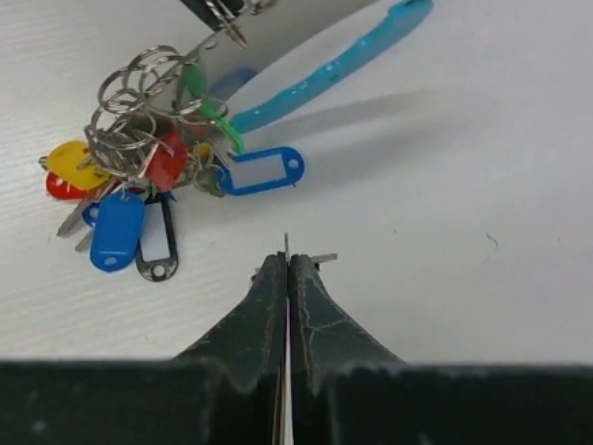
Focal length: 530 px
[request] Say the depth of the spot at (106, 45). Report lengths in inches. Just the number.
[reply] 11
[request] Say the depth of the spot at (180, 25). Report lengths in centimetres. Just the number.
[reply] 29
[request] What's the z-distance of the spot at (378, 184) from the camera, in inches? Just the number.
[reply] 12
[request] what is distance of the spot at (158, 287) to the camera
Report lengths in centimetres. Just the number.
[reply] 28
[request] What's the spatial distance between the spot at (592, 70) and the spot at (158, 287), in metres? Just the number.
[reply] 0.29
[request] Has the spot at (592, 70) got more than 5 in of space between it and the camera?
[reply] Yes
